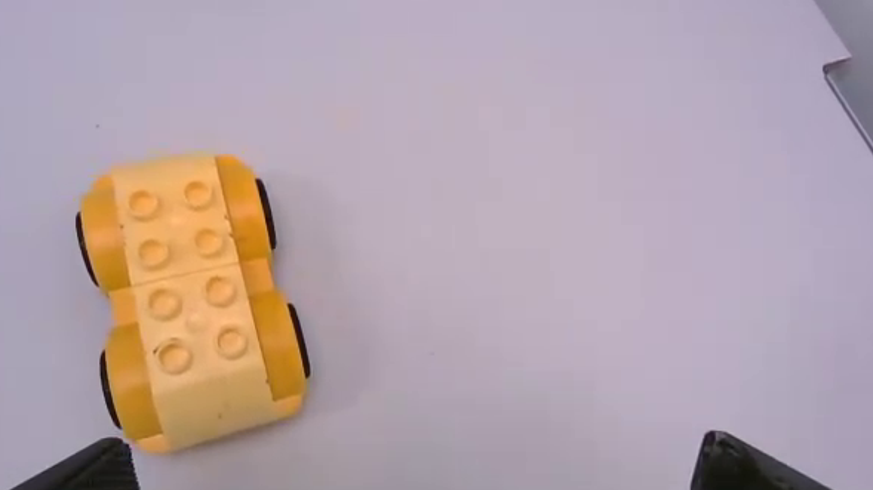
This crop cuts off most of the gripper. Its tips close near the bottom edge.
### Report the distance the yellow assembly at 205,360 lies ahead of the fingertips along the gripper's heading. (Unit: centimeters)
6.6 centimeters

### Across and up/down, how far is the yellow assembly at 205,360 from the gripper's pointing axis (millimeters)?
Left: 60 millimeters, down: 27 millimeters

